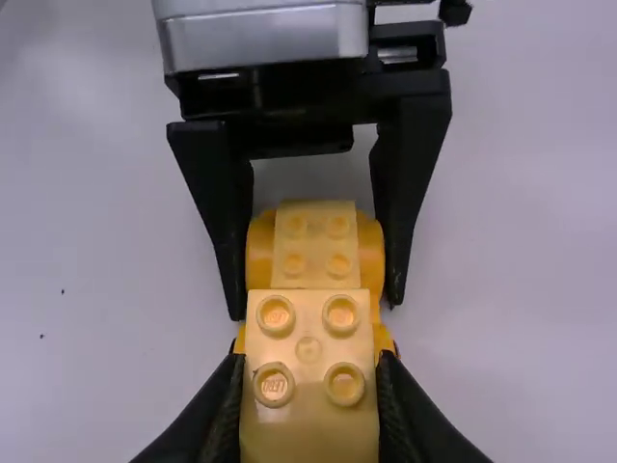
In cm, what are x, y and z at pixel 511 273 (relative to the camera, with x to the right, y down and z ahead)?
(9.5, 1.8, 17.6)

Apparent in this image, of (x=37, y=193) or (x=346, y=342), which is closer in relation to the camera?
(x=346, y=342)

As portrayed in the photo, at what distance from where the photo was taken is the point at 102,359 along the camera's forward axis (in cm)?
15.5

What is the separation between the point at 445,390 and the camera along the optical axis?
0.490 ft

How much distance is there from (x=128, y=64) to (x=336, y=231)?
0.217 meters

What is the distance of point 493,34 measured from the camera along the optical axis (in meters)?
0.280

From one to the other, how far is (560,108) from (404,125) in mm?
172

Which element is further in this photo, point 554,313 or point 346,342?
point 554,313

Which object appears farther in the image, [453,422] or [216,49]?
[453,422]

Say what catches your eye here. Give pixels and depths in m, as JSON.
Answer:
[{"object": "pale yellow block", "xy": [308, 424], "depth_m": 0.082}]

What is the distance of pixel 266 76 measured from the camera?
12.4 cm

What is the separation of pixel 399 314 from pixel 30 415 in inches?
6.00

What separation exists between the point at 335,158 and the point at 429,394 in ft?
0.423

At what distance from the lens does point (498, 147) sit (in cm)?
21.9

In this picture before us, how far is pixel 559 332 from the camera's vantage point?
16.1 cm

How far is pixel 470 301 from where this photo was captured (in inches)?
6.66

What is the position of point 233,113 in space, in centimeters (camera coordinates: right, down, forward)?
(-2.6, -4.2, 12.9)

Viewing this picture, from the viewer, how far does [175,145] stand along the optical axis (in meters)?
0.129
